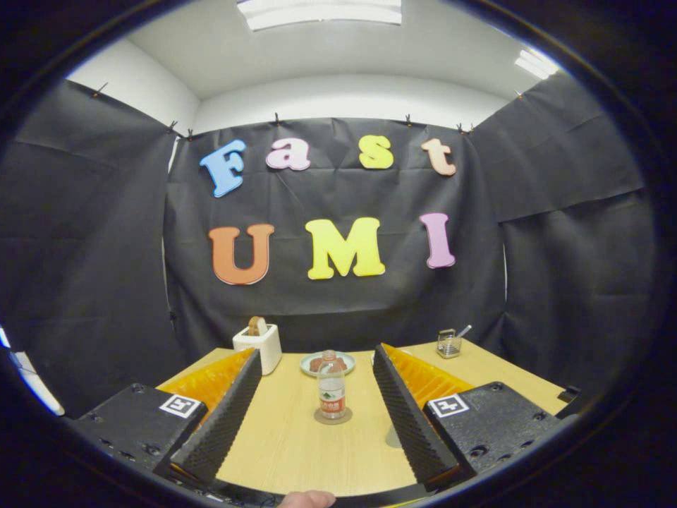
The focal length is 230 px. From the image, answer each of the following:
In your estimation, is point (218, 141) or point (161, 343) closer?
point (161, 343)

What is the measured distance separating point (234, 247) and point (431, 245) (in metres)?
0.951

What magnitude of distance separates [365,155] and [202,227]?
951 millimetres

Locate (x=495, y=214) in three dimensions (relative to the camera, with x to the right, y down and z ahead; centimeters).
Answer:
(92.8, -26.2, 107.5)

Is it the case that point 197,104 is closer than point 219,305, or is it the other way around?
point 219,305

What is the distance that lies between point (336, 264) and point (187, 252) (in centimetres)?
74.7

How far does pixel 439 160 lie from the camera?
3.618 feet

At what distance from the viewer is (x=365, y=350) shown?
984 millimetres

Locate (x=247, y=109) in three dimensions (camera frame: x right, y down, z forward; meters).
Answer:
(-0.647, -1.252, 1.258)

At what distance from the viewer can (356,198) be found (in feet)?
3.479

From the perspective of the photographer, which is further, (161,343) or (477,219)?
(477,219)

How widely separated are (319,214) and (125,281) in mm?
993

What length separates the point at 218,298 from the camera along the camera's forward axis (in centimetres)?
96.3

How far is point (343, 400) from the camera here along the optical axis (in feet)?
1.390

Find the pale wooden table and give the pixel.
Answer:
(297, 451)

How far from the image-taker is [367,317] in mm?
998

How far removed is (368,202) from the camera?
1.063 metres

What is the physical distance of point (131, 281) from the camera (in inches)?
27.22
